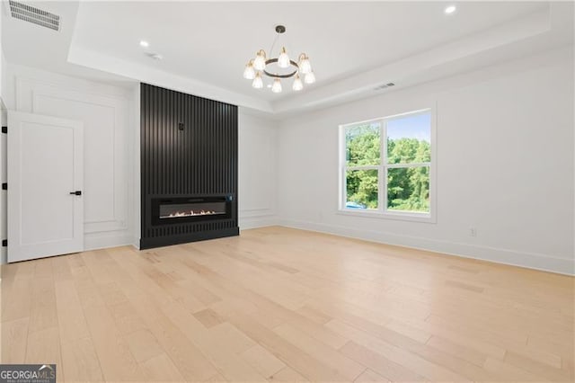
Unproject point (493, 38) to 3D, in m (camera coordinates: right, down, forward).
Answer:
(2.59, -1.92, 3.29)

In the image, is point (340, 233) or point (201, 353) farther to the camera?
point (340, 233)

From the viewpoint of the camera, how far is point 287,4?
2.85m

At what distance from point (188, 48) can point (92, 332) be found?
3.65 metres

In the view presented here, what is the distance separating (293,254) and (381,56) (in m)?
3.36

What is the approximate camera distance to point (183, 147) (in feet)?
16.6

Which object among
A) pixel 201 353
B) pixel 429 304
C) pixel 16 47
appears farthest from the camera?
pixel 16 47

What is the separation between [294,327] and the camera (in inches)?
78.8

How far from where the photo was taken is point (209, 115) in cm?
541

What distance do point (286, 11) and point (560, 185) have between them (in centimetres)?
401

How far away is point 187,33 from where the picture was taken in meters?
3.43

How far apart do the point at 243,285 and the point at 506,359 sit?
221cm

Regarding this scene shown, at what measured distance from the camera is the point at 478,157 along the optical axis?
13.0 feet

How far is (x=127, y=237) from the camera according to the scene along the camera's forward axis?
4777 mm

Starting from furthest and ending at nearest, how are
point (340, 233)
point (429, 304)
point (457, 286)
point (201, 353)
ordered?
1. point (340, 233)
2. point (457, 286)
3. point (429, 304)
4. point (201, 353)

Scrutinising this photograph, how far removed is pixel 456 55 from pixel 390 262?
3.01m

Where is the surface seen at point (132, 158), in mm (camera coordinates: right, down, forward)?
(-2802, -593, 4742)

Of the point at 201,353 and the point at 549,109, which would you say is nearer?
the point at 201,353

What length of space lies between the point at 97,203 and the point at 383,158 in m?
5.27

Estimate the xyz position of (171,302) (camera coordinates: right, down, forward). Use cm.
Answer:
(-107, 102, 242)

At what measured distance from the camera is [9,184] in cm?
362

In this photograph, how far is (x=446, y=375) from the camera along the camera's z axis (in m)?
1.50
